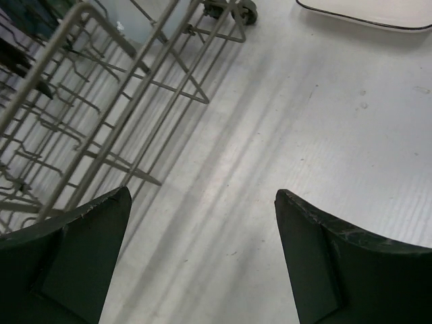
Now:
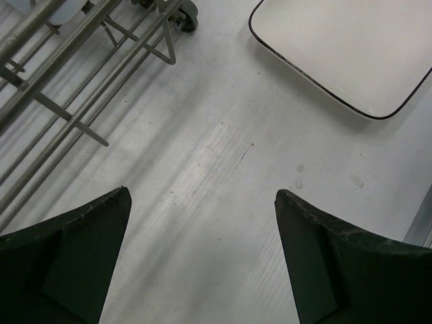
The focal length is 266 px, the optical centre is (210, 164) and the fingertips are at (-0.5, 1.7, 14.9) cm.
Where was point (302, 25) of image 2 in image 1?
out of view
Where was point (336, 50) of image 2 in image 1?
out of view
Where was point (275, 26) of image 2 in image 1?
out of view
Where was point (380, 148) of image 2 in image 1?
out of view
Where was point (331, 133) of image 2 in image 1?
[387, 59]
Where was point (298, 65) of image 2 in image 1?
[342, 12]
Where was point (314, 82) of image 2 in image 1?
[358, 20]
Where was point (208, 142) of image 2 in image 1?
[281, 93]
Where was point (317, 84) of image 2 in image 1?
[361, 20]
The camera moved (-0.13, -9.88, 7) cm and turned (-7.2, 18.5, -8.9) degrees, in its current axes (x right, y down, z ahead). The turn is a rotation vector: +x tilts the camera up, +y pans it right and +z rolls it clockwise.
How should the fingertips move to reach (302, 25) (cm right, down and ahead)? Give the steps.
Match in image 1: out of view, so can't triangulate
Depth by eye ≈ 25.8 cm
Right of the camera ≈ 9.0 cm
Down from the camera ≈ -13.7 cm
From the fingertips = (right, down, depth) - fingertips = (9.0, -13.7, 25.8) - (-0.5, 1.7, 14.9) = (9.5, -15.4, 10.9) cm
Between the fingers? no
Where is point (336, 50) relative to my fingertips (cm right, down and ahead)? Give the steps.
Match in image 1: out of view, so can't triangulate
Depth by eye ≈ 25.4 cm
Right of the camera ≈ 12.2 cm
Down from the camera ≈ -11.1 cm
From the fingertips = (right, down, depth) - fingertips = (12.2, -11.1, 25.4) - (-0.5, 1.7, 14.9) = (12.7, -12.8, 10.5) cm
Between the fingers? no
